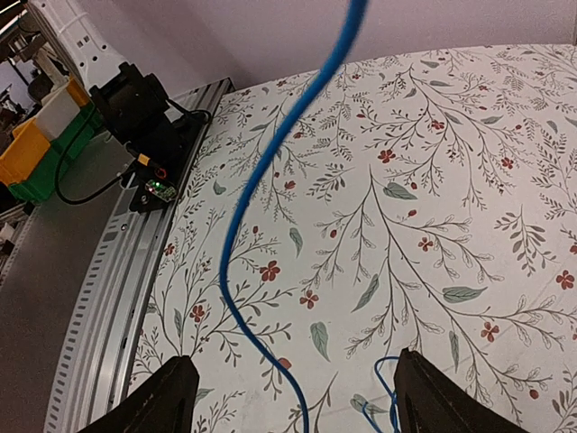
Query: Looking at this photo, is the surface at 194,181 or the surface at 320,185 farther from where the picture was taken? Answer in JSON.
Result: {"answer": "surface at 194,181"}
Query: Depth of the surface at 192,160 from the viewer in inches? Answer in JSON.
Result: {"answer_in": 16.3}
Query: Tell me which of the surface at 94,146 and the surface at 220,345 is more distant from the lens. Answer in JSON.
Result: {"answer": "surface at 94,146"}
